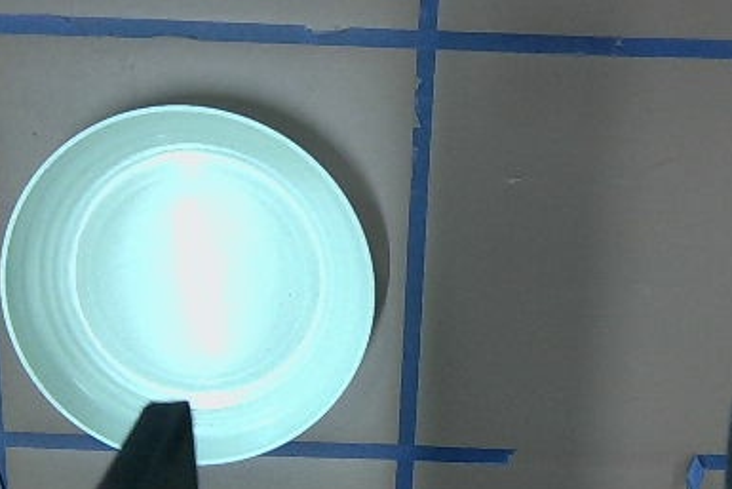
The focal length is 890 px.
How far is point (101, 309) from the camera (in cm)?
48.9
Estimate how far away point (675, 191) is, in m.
0.482
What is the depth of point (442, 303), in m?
0.498
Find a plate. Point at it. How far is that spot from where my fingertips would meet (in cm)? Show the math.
Where the fingertips would meet: at (459, 423), depth ≈ 15.9 cm
Plate: at (187, 259), depth ≈ 48.5 cm
Ahead = object depth - fingertip depth = 48.5 - 15.9 = 32.6 cm
Right of the fingertips ≈ -12.5 cm
Down from the fingertips ≈ -1.0 cm
Distance = √(ahead² + right² + down²) = √(32.6² + (-12.5)² + (-1.0)²) = 34.9 cm
